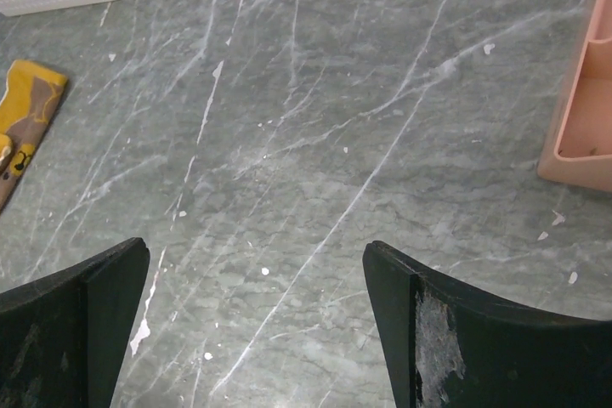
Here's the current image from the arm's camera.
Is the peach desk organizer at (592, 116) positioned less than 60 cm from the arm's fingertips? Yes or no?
Yes

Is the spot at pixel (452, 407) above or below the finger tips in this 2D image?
Below

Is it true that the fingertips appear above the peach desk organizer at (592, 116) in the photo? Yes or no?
No

